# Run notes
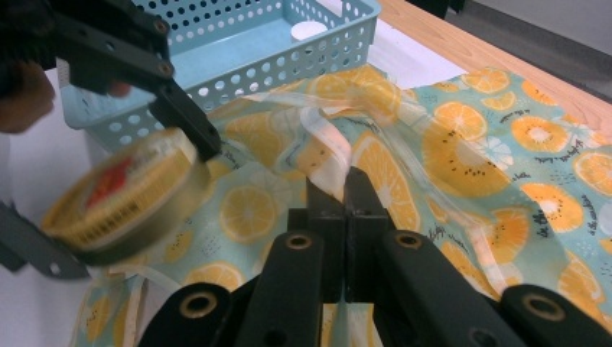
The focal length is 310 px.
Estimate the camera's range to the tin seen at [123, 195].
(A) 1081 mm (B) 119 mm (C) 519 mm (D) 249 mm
(B) 119 mm
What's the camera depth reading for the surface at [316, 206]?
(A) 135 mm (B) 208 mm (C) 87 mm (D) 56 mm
(C) 87 mm
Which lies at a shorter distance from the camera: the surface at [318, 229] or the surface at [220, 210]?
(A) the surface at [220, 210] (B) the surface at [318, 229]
(B) the surface at [318, 229]
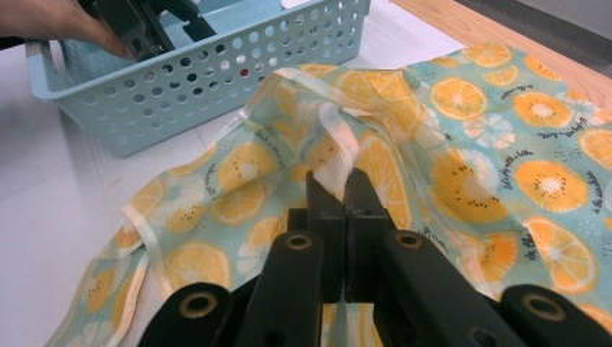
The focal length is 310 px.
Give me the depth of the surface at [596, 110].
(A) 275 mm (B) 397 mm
(A) 275 mm
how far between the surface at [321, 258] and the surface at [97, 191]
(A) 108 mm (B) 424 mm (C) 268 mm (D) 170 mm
(C) 268 mm
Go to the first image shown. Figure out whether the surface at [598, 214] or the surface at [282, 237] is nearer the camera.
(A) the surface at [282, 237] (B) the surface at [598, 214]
(A) the surface at [282, 237]
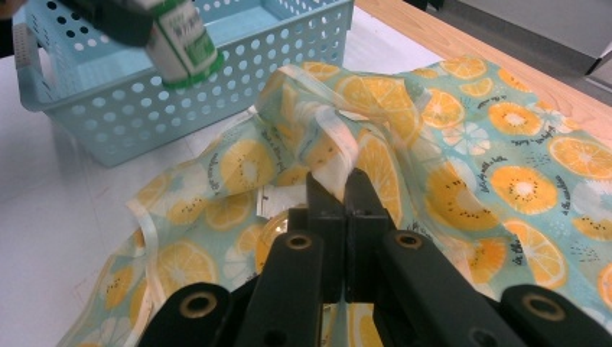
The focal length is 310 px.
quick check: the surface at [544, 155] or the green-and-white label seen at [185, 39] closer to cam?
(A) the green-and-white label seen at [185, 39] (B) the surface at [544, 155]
(A) the green-and-white label seen at [185, 39]
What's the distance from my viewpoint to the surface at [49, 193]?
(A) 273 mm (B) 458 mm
(A) 273 mm
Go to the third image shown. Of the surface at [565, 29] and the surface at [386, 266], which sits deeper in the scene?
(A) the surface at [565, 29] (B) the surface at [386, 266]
(A) the surface at [565, 29]
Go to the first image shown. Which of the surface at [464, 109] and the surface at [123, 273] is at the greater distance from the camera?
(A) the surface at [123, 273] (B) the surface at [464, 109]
(B) the surface at [464, 109]
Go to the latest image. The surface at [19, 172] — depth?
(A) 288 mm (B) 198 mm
(A) 288 mm
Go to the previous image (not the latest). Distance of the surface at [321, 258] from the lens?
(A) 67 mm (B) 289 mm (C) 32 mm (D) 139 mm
(A) 67 mm
